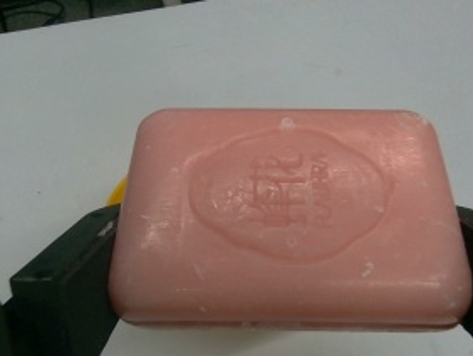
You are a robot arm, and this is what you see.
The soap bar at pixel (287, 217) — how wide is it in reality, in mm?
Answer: Probably around 49 mm.
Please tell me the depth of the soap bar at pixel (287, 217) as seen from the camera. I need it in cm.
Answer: I'd say 7.7 cm.
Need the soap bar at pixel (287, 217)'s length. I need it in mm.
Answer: It's 73 mm long.
